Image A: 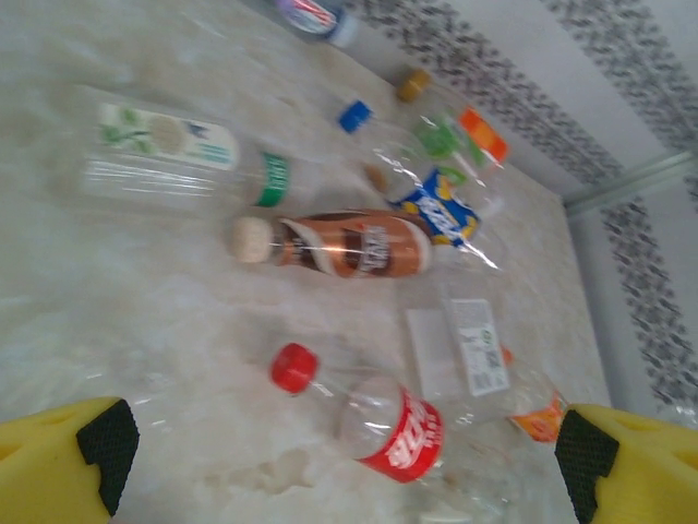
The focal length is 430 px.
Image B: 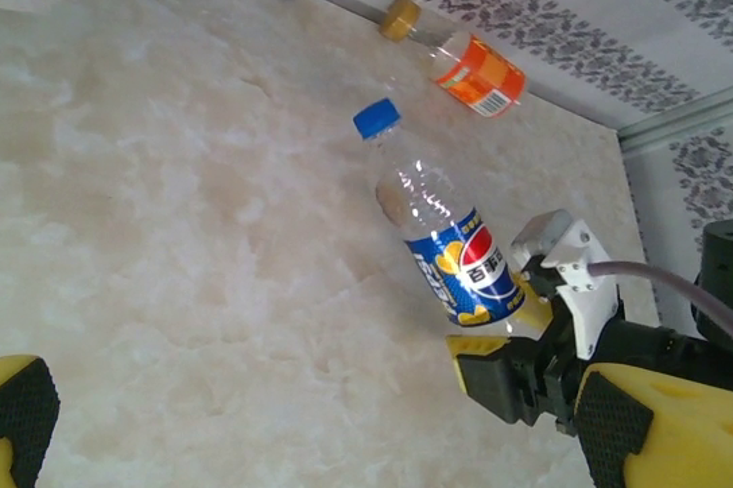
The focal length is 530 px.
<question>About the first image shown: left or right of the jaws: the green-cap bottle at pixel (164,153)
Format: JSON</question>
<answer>{"result": "left"}</answer>
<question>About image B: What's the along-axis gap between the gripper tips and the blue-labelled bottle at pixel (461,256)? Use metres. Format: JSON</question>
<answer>{"result_m": 0.236}</answer>
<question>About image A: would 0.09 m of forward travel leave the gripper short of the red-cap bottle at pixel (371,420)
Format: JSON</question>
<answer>{"result": true}</answer>
